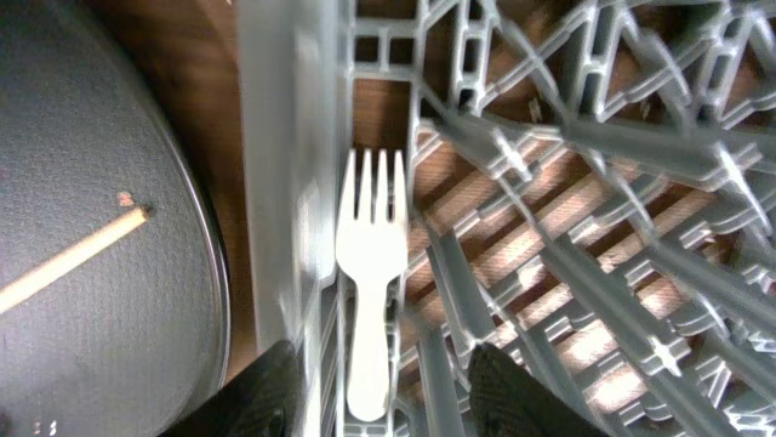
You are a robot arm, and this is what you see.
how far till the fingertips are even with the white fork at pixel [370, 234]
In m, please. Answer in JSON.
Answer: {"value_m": 0.072}
